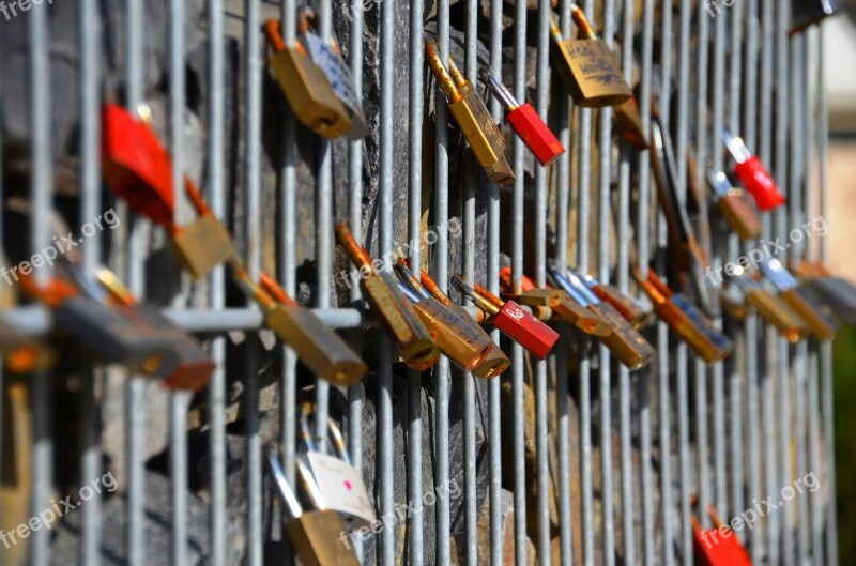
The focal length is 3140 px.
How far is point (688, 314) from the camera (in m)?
1.70
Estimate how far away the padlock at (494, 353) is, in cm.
147.9
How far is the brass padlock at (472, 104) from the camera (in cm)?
151.6
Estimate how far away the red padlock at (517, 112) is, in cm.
154.2
